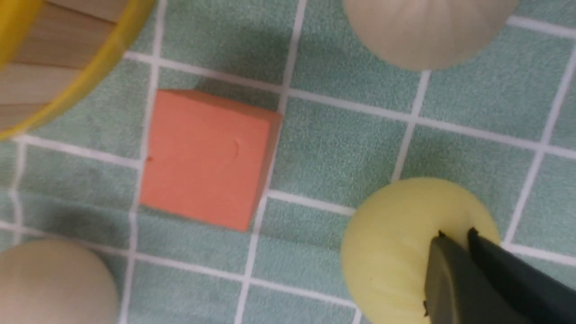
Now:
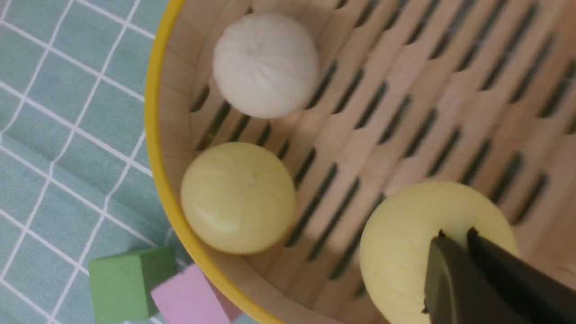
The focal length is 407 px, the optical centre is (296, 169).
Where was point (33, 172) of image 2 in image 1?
out of view
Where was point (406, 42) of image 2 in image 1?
out of view
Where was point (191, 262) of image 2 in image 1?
out of view
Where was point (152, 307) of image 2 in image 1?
out of view
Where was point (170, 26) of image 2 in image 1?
out of view
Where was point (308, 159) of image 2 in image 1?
out of view
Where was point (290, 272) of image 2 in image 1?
out of view
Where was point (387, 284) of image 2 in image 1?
moved
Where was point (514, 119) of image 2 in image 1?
out of view
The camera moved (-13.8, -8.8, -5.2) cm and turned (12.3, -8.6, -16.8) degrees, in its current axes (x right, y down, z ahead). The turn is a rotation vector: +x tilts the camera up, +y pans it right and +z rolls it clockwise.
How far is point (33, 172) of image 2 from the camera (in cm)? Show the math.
In image 1: out of view, so can't triangulate
Depth by eye ≈ 27.9 cm
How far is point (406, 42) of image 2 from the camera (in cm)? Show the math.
In image 1: out of view, so can't triangulate
Depth by eye ≈ 21.3 cm
